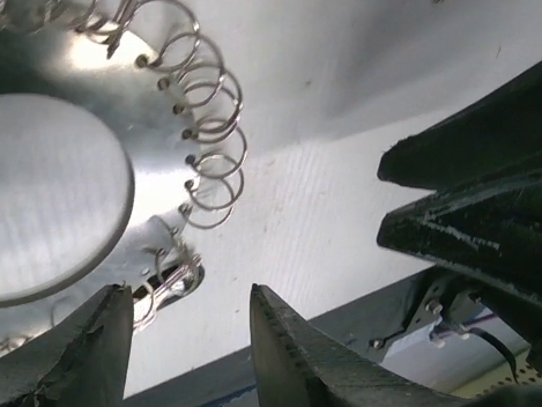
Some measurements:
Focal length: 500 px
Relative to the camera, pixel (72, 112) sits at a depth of 14 cm.
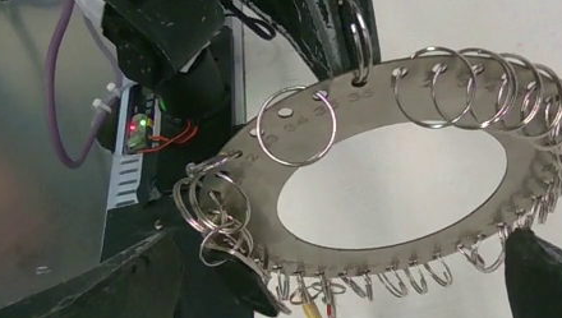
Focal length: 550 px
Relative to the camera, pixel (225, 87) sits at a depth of 54 cm.
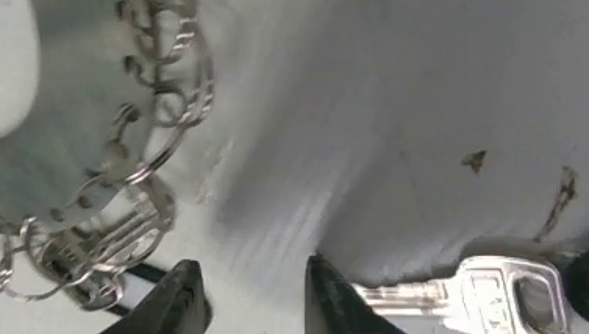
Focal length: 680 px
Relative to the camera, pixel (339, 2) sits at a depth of 11 cm.
